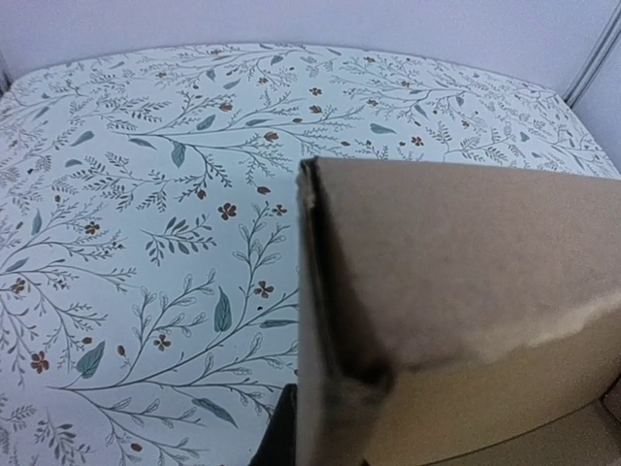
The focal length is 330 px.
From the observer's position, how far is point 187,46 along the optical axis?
1.447 feet

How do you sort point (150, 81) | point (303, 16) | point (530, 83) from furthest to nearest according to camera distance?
point (530, 83)
point (303, 16)
point (150, 81)

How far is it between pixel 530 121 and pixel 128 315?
62.5 centimetres

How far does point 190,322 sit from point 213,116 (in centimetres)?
23.4

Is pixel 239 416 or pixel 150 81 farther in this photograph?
pixel 150 81

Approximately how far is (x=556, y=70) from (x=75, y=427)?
950 mm

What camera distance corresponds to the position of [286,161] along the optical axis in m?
0.324

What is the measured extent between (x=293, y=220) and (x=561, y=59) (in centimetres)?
70.8

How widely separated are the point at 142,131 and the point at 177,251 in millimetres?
165

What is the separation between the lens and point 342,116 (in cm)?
37.7

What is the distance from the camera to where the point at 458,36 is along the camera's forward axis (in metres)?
0.479

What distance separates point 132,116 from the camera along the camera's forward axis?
0.340 meters

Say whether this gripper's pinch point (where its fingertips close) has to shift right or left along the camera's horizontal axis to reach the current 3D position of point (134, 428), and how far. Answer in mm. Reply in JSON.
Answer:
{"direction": "left", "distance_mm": 119}

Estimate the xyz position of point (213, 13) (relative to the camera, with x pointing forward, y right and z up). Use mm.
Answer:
(410, -139, 321)

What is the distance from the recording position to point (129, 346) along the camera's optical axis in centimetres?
20.9

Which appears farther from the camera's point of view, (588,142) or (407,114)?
(588,142)

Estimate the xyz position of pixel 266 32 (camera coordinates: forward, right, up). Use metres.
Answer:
(0.453, -0.064, 0.306)

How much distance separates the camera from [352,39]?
0.481 m

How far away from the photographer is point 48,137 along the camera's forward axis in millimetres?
309

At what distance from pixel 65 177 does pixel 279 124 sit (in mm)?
243

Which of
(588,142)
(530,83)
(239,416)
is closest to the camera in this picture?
(239,416)

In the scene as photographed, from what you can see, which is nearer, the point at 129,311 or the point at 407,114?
the point at 129,311

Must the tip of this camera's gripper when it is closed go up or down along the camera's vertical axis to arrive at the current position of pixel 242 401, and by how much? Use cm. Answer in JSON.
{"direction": "down", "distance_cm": 6.5}

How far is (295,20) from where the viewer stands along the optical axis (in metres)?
0.443

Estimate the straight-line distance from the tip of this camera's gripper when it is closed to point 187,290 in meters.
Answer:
0.174

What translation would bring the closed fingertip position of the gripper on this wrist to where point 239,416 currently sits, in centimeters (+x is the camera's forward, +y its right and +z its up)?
(10.3, -4.6, -7.4)

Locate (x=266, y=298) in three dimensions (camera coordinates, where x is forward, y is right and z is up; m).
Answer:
(0.246, -0.031, -0.053)
